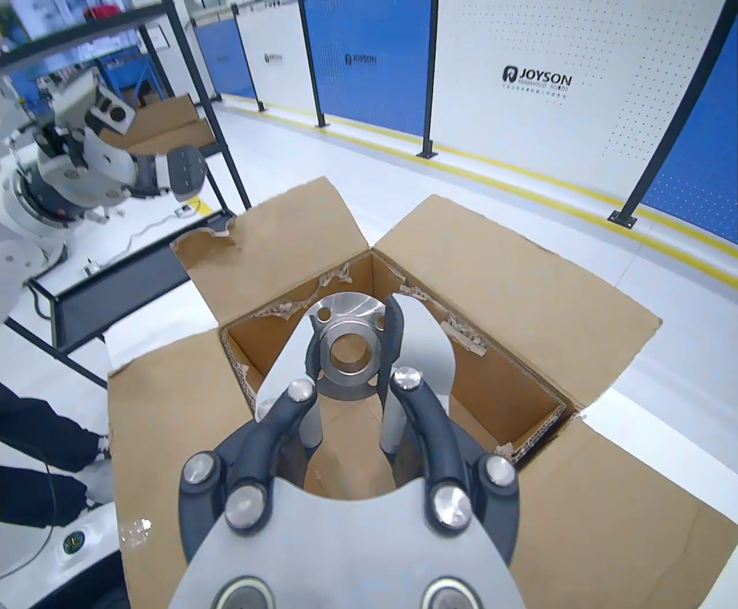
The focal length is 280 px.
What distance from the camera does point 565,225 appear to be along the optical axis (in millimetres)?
1618

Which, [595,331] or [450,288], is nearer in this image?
[595,331]

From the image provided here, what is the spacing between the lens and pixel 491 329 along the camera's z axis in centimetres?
29.3

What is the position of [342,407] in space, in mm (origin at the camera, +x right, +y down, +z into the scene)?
(-27, 152, 420)

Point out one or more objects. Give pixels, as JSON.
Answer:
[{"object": "round metal flange", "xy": [345, 345]}]

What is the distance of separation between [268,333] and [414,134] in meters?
2.551

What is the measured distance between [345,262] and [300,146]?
9.276 feet

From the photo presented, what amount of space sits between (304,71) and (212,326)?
129.23 inches

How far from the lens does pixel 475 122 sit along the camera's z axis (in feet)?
6.319

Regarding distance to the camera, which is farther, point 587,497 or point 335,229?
point 335,229

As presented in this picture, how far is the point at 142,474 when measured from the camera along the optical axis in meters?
0.222

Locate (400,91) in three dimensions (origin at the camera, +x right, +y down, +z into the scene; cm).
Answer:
(32.9, -174.0, 217.0)

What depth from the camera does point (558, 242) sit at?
5.046 feet

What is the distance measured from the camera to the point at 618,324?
257 mm

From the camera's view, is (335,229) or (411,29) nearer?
(335,229)

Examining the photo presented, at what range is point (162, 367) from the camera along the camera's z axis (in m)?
0.295

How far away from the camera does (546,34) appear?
52.10 inches

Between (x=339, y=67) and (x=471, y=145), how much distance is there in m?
1.453
